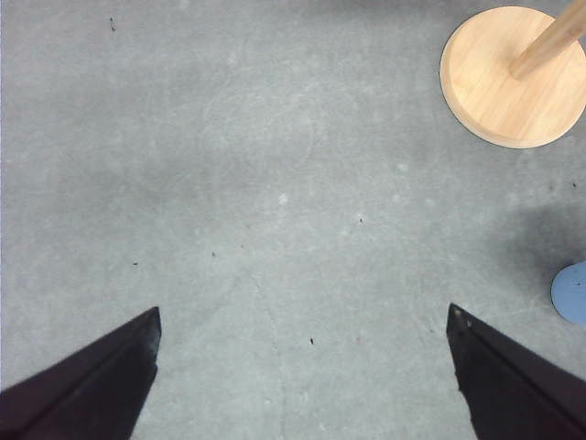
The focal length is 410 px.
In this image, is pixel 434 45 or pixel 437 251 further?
pixel 434 45

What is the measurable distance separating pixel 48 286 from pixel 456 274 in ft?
1.270

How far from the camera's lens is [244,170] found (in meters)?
0.417

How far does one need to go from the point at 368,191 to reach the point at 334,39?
0.168m

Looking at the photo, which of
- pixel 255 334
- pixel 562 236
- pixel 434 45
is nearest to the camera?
pixel 255 334

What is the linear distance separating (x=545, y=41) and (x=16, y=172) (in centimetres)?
51.2

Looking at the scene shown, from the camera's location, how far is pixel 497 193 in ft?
1.379

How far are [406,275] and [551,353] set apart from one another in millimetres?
154

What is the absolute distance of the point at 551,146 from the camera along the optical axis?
431 millimetres

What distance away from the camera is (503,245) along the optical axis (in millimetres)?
412

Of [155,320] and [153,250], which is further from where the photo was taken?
[153,250]

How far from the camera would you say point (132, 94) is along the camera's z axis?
1.400 ft

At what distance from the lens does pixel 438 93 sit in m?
0.437

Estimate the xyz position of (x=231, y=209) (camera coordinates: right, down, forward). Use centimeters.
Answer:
(-7.3, -1.0, 41.0)

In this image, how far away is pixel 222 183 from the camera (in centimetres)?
41.4

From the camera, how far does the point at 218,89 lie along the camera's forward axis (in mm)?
431

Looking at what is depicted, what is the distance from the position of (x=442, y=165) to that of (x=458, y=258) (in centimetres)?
9.4

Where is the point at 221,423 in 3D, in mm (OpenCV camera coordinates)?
(-75, 184, 375)

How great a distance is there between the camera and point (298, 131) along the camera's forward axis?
426mm

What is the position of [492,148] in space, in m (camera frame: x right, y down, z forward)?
(0.192, -0.072, 0.428)

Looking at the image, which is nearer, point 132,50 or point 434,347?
point 434,347

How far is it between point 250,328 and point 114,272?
139 mm

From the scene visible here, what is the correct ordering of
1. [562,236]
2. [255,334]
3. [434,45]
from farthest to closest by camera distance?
[434,45]
[562,236]
[255,334]
